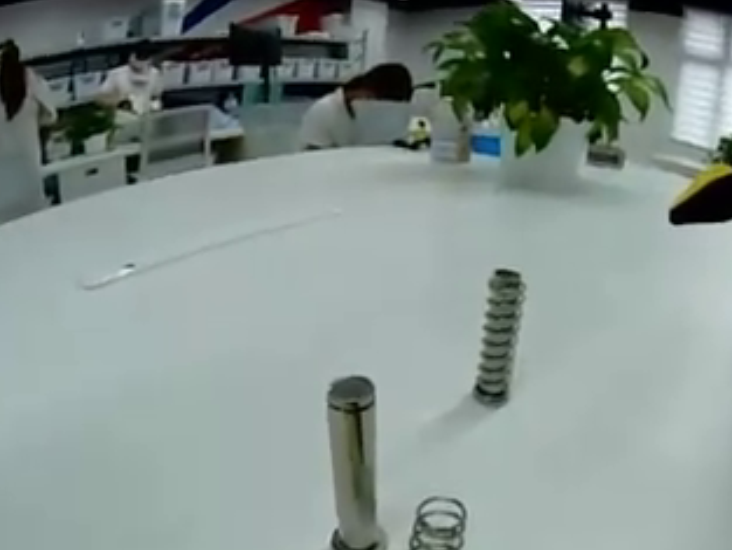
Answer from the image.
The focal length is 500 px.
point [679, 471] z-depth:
0.15 m
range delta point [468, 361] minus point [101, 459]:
0.07 m
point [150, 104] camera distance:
3.94 m
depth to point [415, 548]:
0.13 m
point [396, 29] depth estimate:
6.89 m
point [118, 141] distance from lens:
3.15 m
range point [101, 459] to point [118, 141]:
3.58 m
